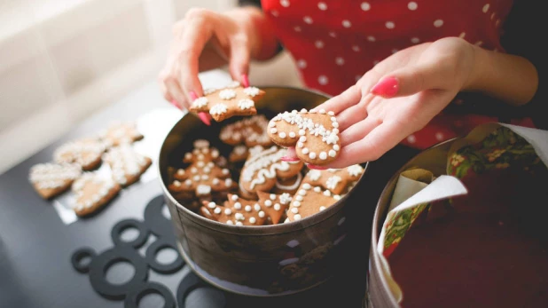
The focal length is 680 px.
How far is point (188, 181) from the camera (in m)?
0.651
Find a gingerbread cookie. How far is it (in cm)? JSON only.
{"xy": [228, 101], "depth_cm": 63.0}
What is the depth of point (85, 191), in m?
0.703
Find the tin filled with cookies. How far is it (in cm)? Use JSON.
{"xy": [257, 201], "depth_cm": 64.2}
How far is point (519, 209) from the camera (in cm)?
62.1
